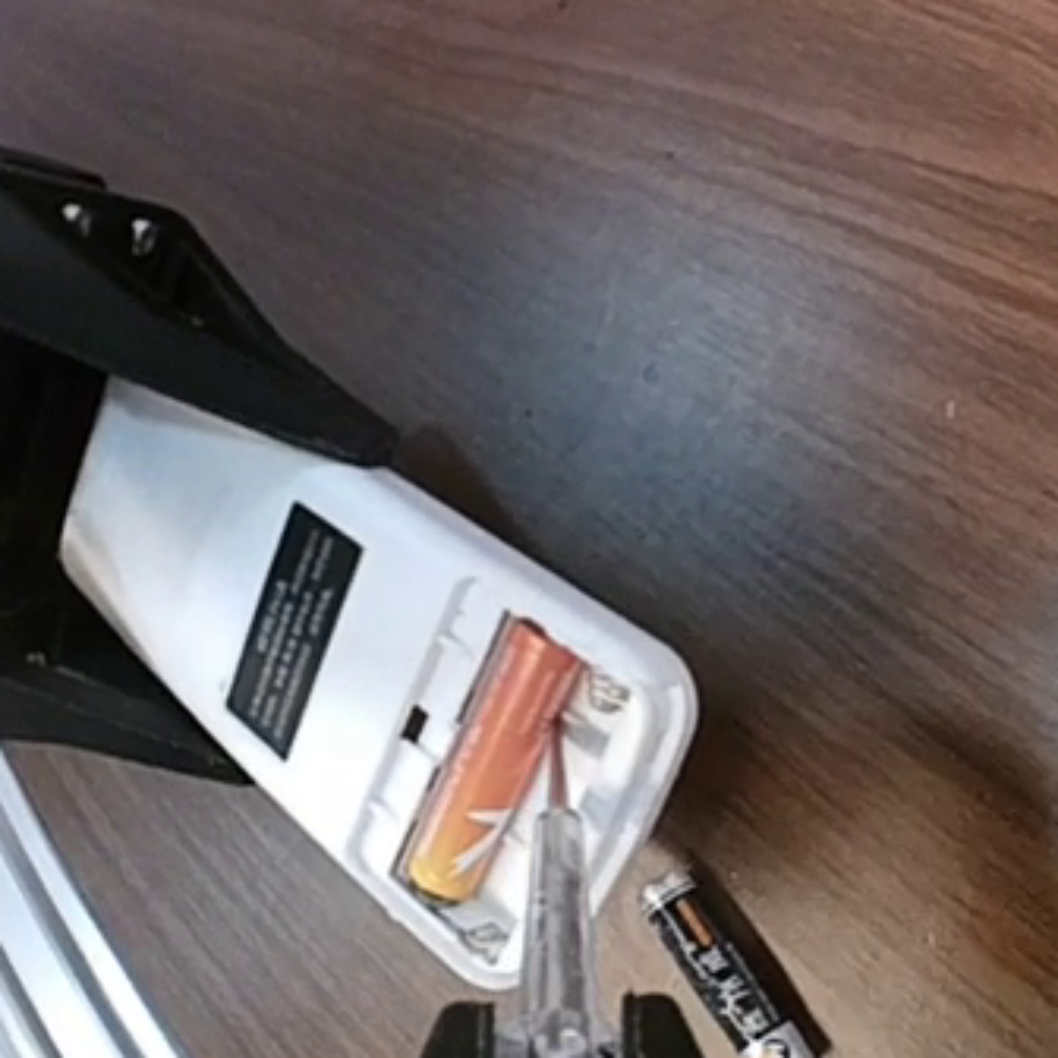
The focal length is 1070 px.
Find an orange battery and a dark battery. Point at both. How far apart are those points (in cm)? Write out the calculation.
Orange battery: at (530, 678), depth ~ 13.7 cm
Dark battery: at (766, 1040), depth ~ 15.3 cm
Gap across the image ~ 7.5 cm
Depth gap = 15.3 - 13.7 = 1.6 cm
Distance = sqrt(gap across the image**2 + depth gap**2) = sqrt(7.5**2 + 1.6**2) = 7.7 cm
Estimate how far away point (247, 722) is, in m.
0.161
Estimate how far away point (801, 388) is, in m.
0.192
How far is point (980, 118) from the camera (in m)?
0.188
